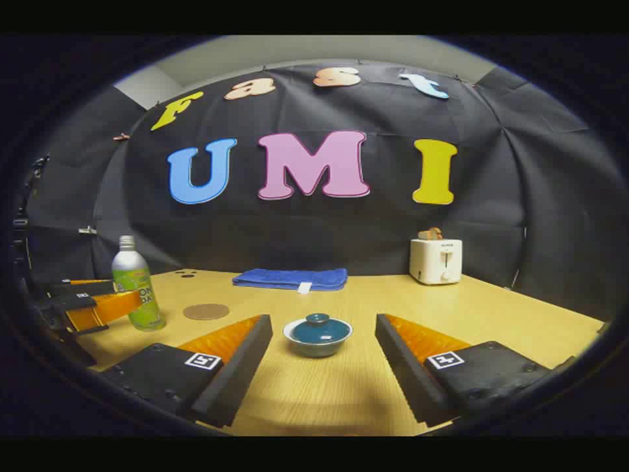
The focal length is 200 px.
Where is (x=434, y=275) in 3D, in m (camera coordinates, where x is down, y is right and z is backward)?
(0.124, 0.355, -0.496)

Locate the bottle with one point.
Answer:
(137, 286)

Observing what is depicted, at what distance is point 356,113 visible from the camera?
572mm

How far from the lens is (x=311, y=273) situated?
0.650 metres

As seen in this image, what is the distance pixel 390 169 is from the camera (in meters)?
0.612

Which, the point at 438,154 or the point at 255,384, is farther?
the point at 438,154

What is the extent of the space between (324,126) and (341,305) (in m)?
0.644

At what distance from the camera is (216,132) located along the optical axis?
60.9 cm

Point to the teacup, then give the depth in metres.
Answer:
(318,335), 0.201 metres

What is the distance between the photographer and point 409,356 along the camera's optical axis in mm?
72

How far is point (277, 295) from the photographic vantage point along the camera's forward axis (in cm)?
47.3

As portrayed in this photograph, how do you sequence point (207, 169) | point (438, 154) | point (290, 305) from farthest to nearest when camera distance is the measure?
point (207, 169) → point (438, 154) → point (290, 305)

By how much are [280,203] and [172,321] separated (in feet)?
1.746

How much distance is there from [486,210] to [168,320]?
1056mm

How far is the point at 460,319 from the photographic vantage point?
25.7 cm

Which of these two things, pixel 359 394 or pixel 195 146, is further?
pixel 195 146

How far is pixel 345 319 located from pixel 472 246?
0.635 metres

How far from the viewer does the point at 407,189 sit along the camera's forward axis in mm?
622

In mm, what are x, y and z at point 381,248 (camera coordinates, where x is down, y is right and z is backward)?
(46, 238, -679)
